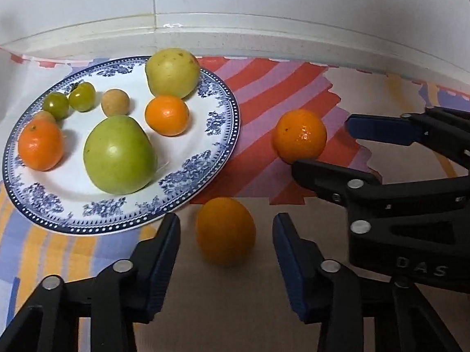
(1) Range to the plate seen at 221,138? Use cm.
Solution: Roughly 18.5 centimetres
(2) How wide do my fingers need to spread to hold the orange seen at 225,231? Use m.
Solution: Roughly 0.031 metres
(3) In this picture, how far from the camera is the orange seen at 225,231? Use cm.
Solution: Roughly 12.1 centimetres
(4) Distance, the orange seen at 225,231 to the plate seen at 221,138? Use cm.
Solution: Roughly 8.1 centimetres
